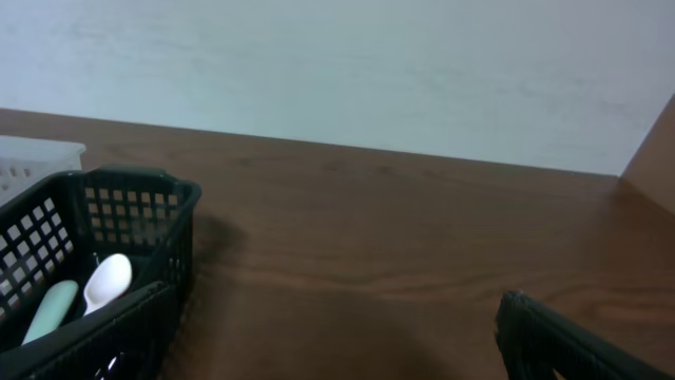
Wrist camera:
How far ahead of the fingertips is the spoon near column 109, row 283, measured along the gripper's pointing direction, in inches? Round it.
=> 6 in along the approach axis.
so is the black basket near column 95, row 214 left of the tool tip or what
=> Yep
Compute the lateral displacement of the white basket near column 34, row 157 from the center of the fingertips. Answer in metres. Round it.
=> Maybe 0.28 m to the left.
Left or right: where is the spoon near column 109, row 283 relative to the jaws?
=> I'd say left.
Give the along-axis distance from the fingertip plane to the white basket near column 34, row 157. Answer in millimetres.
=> Roughly 225 mm ahead of the tips.
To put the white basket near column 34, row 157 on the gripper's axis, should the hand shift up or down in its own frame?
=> Move down.
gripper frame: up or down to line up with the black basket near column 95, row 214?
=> Go down.
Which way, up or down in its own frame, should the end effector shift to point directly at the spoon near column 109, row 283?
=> The gripper should go down.
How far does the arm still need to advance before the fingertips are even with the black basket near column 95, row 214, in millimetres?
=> 196 mm along the approach axis.
